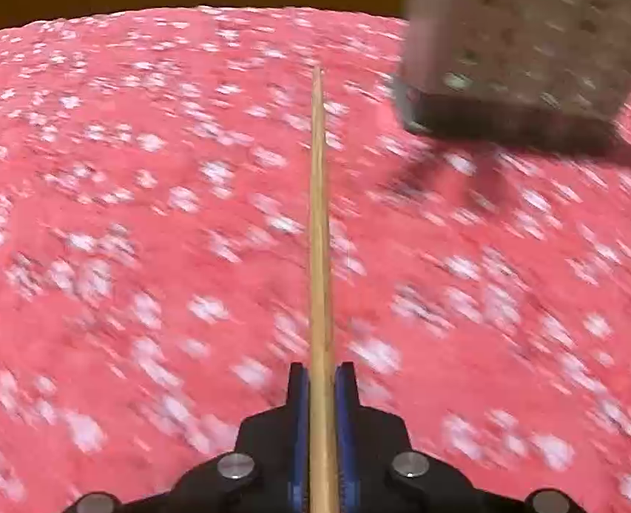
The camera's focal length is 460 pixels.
Prompt: The spot at pixel <49, 51> farther than the spot at pixel <491, 213> by?
Response: Approx. 2.7 in

Prompt: What's the depth to the spot at pixel <438, 194>?
Response: Approx. 7.4 in

Prompt: What's the distance to the spot at pixel <46, 349> from the camera position?
Response: Approx. 5.1 in

Prompt: what depth is the spot at pixel <284, 231> at
Response: Approx. 6.6 in

Prompt: I'm wondering how far the spot at pixel <284, 231> is from the spot at pixel <491, 213>.
Response: Approx. 3.5 in

Prompt: Depth to the spot at pixel <614, 187>, please.
Response: Approx. 8.2 in

